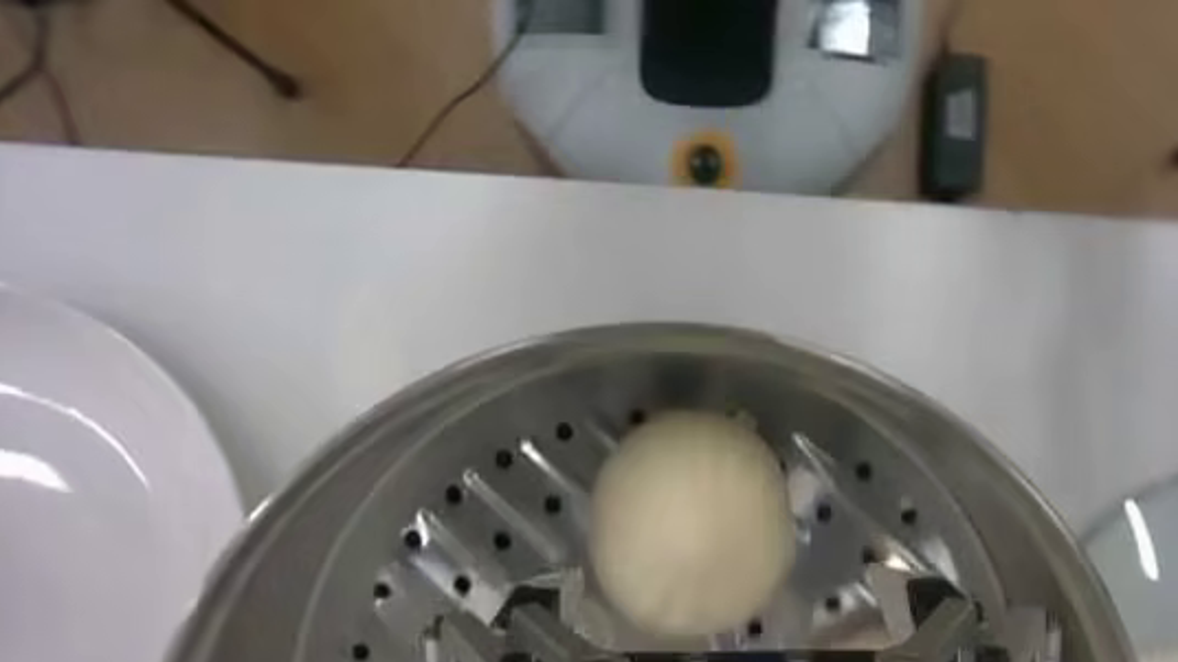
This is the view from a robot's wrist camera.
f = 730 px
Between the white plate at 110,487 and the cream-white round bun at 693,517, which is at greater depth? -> white plate
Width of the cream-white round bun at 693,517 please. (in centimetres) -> 6.7
